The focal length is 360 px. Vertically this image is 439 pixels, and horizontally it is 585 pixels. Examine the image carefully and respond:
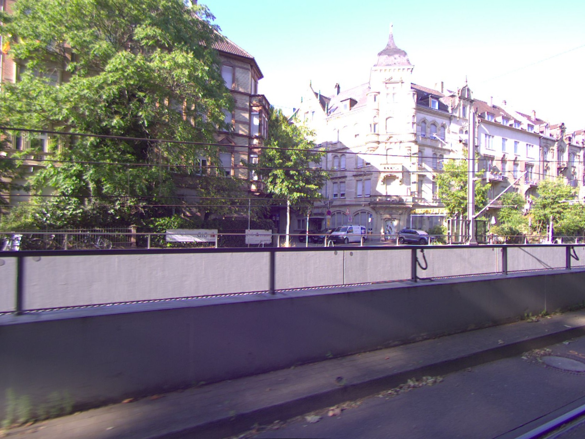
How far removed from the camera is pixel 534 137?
5690 cm

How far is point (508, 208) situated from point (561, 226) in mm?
7997

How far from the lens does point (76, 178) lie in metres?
22.1

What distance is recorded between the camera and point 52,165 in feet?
73.3

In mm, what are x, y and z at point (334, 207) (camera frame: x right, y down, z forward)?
(5540, -1460, 47277)

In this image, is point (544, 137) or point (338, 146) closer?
point (338, 146)

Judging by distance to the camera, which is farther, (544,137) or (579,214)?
(544,137)

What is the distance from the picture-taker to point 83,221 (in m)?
21.1

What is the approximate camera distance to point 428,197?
44346 millimetres

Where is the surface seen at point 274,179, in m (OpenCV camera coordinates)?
(-1.28, -2.70, 25.19)

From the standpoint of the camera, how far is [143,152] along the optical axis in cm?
2448

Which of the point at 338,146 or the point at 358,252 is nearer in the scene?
the point at 358,252

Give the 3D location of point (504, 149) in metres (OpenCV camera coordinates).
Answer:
(30.97, -9.91, 52.73)

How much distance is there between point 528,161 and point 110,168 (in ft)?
196

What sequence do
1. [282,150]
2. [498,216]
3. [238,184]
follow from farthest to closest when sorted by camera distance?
1. [498,216]
2. [238,184]
3. [282,150]

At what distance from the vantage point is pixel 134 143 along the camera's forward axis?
72.5 feet

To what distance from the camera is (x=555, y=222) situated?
5080 centimetres

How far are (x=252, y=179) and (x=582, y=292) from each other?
27.6 metres

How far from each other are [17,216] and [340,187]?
34297mm

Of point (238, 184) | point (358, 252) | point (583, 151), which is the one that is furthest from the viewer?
point (583, 151)

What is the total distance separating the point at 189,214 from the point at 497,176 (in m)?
44.5

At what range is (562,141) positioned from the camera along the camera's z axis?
6124cm

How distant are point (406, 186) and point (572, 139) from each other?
43.1m
